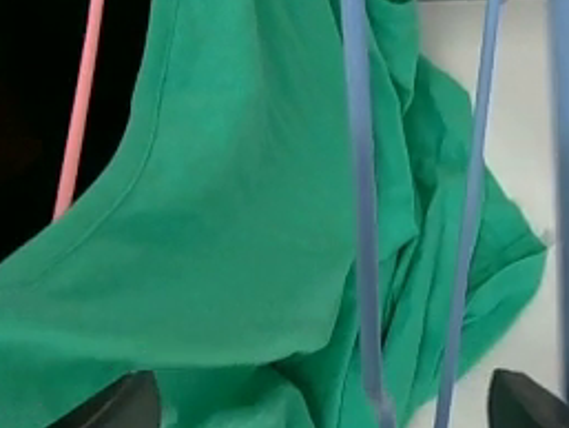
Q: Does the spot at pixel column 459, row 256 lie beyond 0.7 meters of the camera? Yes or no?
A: no
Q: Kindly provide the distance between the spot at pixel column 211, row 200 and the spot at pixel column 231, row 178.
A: Best guess: 0.016 meters.
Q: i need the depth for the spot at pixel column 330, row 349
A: Looks like 0.451 meters.
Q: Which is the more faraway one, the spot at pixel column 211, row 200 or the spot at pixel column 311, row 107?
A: the spot at pixel column 311, row 107
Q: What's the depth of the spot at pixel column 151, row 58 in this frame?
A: It's roughly 0.314 meters from the lens.
